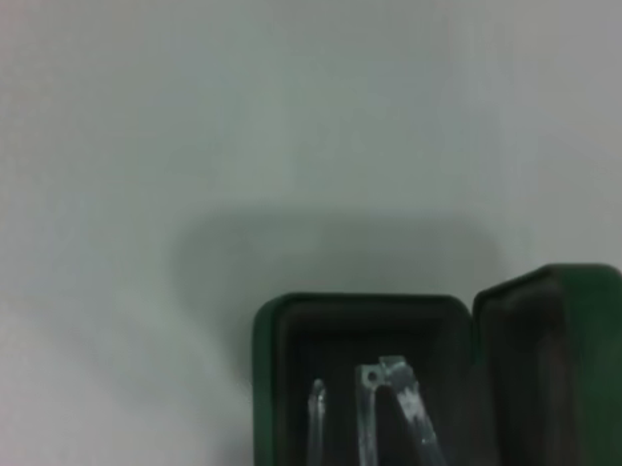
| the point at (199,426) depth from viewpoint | 20.7 centimetres. |
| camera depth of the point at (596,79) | 28.7 centimetres. |
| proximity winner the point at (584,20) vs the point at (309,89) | The point at (309,89). |
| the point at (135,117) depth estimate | 21.4 centimetres. |
